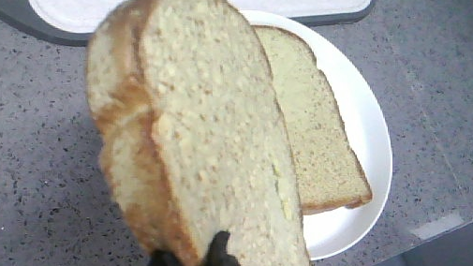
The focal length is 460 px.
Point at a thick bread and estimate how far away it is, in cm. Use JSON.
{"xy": [332, 179], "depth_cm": 30.0}
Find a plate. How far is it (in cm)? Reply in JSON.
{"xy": [332, 232], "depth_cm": 31.5}
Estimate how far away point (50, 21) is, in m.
0.294
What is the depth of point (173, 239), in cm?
11.5
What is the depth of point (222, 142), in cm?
14.0
